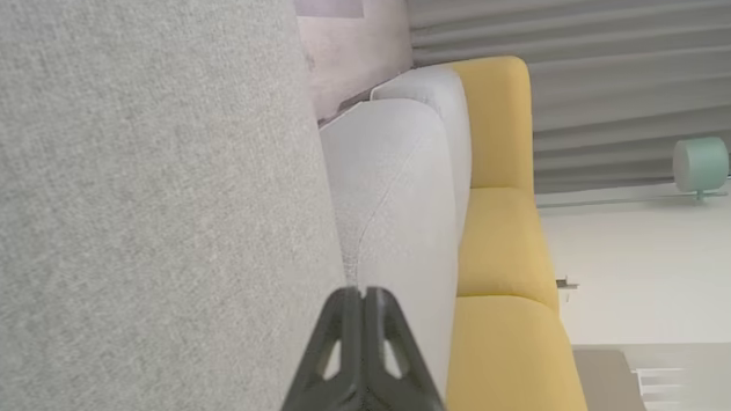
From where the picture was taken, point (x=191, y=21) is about 219 mm away.
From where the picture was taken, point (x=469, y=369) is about 1363 mm away.
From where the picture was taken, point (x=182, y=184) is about 197 mm away.
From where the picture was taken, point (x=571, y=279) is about 2459 mm away.
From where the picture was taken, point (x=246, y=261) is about 239 mm away.
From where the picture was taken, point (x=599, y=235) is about 2924 mm away.
